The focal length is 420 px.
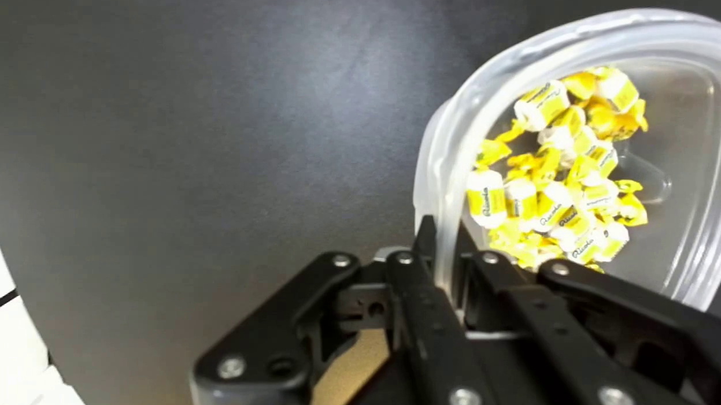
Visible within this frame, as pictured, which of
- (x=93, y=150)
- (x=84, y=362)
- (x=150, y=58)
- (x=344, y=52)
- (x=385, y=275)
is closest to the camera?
(x=385, y=275)

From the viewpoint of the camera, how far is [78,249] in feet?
1.254

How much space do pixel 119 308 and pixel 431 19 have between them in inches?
14.73

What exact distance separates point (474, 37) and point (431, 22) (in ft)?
0.083

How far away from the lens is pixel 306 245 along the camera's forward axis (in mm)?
317

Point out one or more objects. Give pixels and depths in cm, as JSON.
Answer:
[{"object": "candies", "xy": [559, 193], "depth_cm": 17.8}]

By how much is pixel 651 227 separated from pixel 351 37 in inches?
7.41

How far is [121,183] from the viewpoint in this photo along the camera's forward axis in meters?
0.337

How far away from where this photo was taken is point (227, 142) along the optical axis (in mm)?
297

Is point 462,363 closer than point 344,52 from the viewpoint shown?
Yes

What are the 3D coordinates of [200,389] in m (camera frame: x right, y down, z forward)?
(-0.030, 0.035, 0.078)

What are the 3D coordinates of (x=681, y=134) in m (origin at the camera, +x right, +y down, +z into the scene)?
(0.145, -0.031, 0.191)

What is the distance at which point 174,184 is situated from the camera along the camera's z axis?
32.4 centimetres

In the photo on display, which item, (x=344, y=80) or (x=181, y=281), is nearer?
(x=344, y=80)

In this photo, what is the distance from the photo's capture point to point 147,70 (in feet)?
0.946

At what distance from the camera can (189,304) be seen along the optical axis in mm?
375

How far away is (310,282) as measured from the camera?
113 millimetres

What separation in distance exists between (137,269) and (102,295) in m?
0.062
